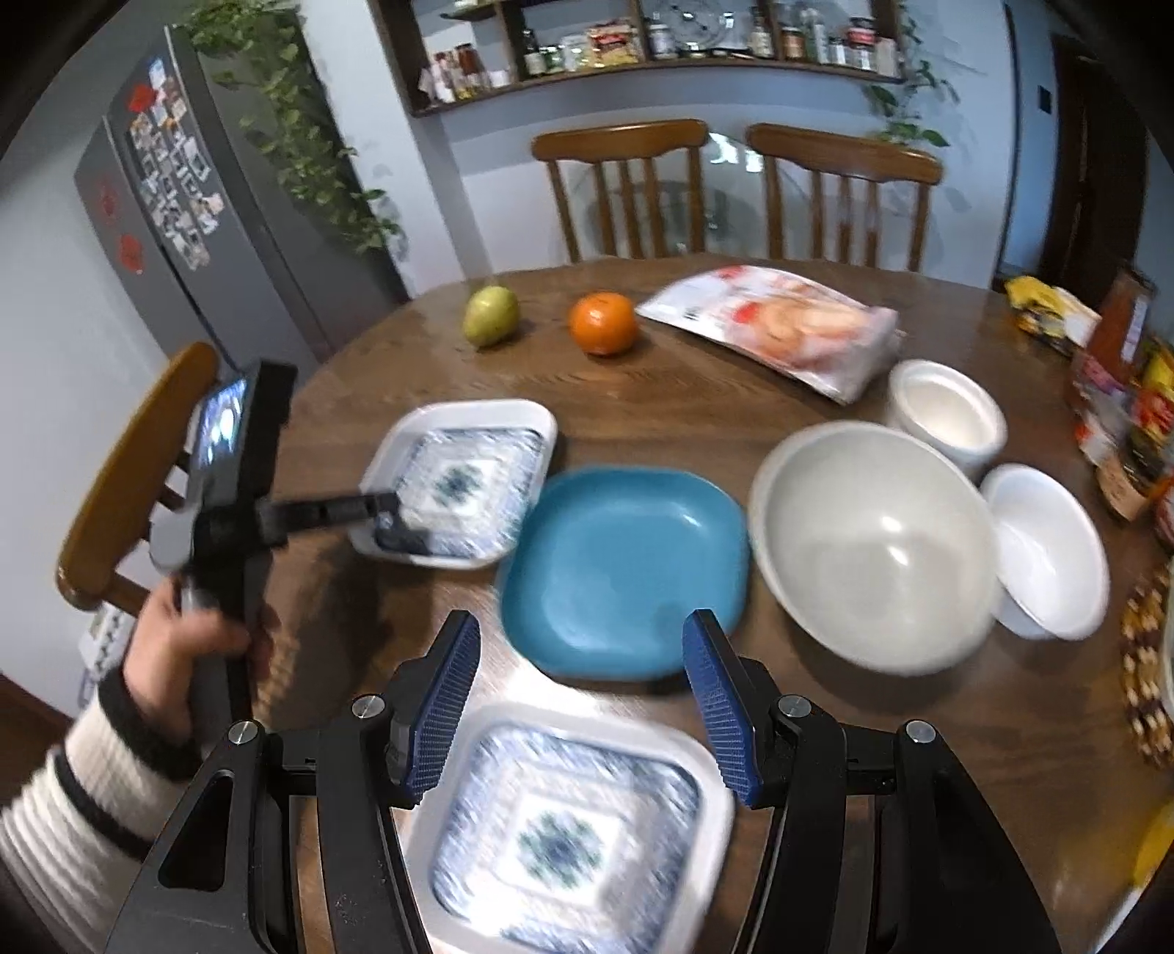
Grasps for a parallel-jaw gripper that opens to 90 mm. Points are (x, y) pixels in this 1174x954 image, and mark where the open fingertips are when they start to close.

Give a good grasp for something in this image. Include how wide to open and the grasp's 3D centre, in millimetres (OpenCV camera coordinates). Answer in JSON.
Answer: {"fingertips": [[559, 343], [651, 321]], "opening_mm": 86, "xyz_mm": [20, -154, 388]}

